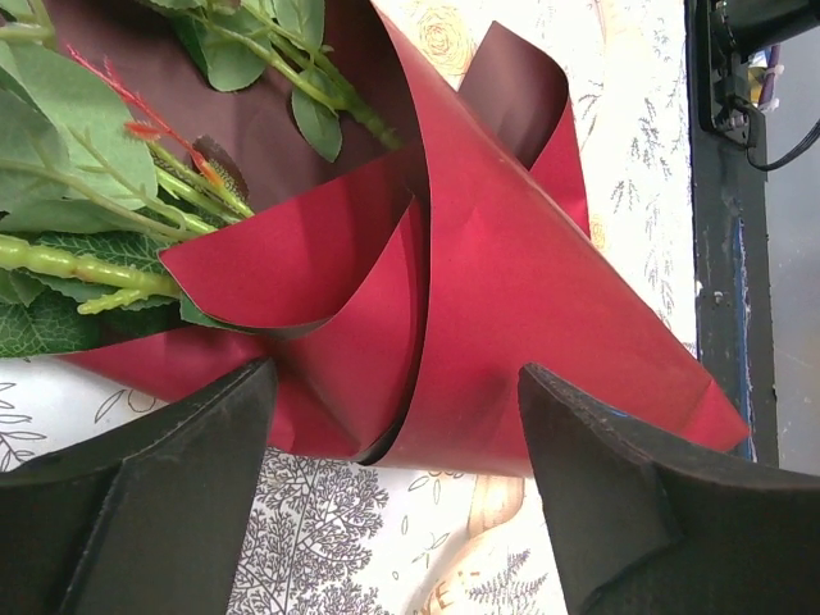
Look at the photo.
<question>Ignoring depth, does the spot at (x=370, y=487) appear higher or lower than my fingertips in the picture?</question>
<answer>Lower.</answer>
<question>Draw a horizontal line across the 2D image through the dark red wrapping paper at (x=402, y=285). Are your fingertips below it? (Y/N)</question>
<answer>Y.</answer>
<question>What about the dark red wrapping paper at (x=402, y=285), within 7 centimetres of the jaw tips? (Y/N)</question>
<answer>Y.</answer>
